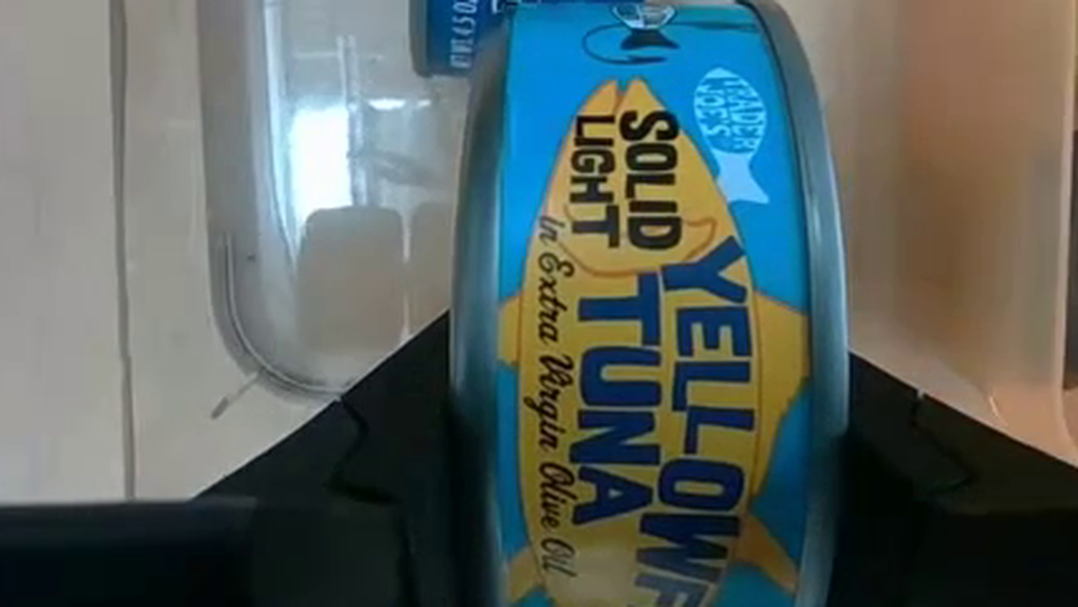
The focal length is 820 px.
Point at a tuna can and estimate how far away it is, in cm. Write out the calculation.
Position in the image: (650, 304)
Endpoints: (455, 327), (843, 327)
Apparent span = 843 − 455 = 388 px
Actual span ≈ 3.4 cm
Depth = focal length × actual span ÷ apparent span = 820 × 3.4 ÷ 388 = 7.2 cm
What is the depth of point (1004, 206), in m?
0.154
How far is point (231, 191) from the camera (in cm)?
19.0
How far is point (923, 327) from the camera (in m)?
0.194
